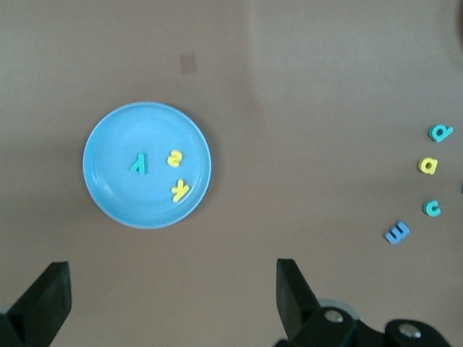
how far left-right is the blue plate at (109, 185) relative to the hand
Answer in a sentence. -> It comes to 13.1 cm to the left.
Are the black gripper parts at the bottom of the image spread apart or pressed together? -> Spread apart
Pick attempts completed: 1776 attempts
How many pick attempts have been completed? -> A total of 1776 pick attempts have been completed.
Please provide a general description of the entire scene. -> A round blue plate rests on a plain brownish-grey surface with a few small colourful letter-shaped pieces on it. More such pieces lie on the surface towards the right side. Black gripper parts are visible along the bottom edge of the image.
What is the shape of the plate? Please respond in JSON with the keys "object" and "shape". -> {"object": "plate", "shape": "round"}
